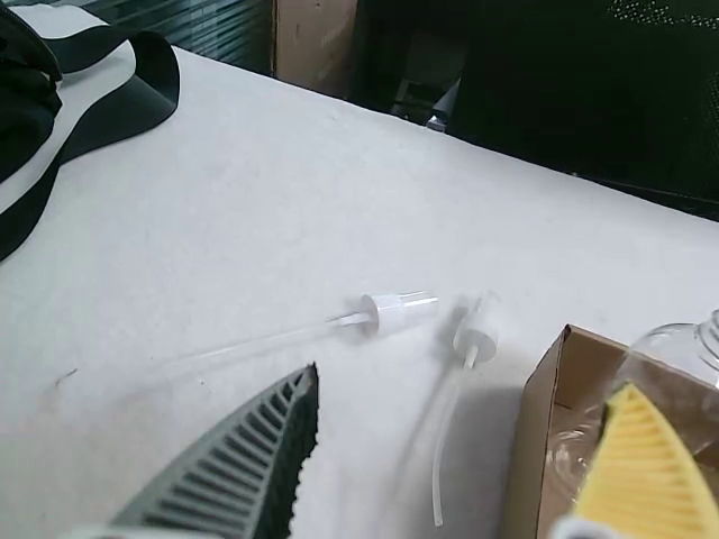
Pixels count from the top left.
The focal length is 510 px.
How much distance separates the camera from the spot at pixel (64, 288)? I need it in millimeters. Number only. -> 267
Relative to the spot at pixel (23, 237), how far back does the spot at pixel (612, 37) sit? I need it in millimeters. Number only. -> 194
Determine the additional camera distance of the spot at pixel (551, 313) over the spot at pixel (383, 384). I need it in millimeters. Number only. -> 54
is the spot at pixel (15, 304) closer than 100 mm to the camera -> No
